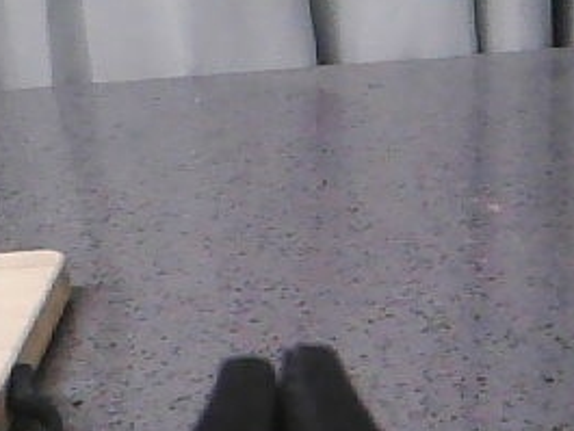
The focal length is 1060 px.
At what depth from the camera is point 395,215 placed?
0.46 m

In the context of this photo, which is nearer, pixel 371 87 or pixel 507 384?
pixel 507 384

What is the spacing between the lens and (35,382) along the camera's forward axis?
355 millimetres

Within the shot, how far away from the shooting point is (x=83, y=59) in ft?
2.46

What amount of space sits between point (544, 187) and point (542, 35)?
27.4 centimetres

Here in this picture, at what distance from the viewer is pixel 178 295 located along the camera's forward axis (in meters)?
0.41

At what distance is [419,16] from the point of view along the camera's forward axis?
71.1 centimetres

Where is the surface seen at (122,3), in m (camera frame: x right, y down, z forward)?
(-0.114, -0.147, 0.728)

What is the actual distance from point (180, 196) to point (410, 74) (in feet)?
0.77

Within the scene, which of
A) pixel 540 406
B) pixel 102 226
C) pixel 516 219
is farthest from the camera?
pixel 102 226

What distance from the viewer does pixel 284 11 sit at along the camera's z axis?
0.71 meters

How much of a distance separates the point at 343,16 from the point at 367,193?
26.1cm

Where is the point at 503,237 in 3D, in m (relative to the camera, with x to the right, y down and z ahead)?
(0.088, 0.009, 0.432)

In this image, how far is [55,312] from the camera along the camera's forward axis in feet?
1.26

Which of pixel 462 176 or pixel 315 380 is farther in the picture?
pixel 462 176

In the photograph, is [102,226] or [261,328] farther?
[102,226]

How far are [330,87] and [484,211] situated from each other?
0.743 ft

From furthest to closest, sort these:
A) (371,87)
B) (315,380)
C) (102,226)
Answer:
(371,87)
(102,226)
(315,380)

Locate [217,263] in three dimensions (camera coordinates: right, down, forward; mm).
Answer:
(-28, 19, 432)

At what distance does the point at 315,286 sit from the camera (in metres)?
0.40

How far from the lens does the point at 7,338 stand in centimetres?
34.5

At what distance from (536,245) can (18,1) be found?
446 millimetres

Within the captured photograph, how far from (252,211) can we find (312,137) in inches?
4.21
